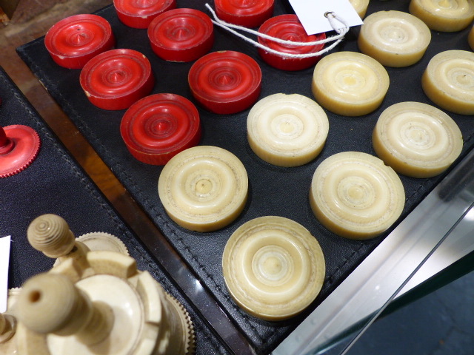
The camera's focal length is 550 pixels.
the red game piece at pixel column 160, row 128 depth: 206 millimetres
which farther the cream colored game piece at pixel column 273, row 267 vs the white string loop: the white string loop
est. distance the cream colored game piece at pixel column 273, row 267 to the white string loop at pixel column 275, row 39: 92 millimetres
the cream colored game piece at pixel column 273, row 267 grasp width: 33 millimetres
